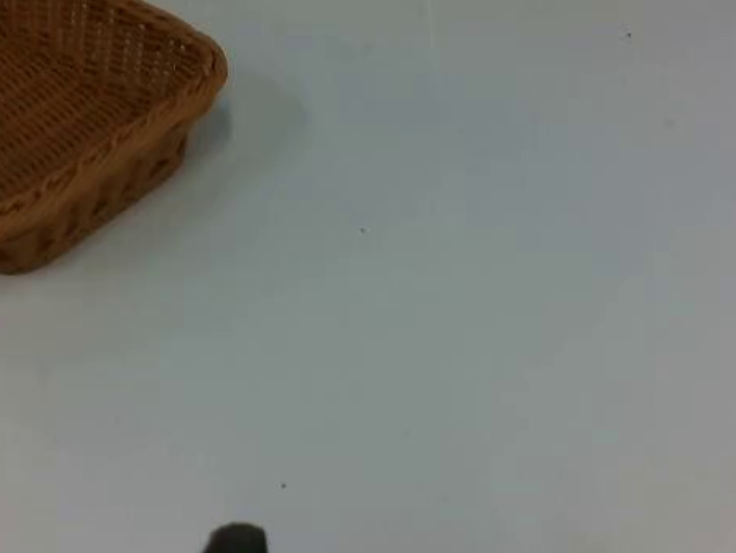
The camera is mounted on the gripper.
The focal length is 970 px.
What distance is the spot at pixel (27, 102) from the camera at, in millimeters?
611 millimeters
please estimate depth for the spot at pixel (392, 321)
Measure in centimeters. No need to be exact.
50 centimeters
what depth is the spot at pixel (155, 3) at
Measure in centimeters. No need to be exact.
71 centimeters
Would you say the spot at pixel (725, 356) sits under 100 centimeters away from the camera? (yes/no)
yes
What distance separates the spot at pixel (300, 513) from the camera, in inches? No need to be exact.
17 inches
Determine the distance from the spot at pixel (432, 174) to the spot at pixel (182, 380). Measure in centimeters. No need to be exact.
20 centimeters
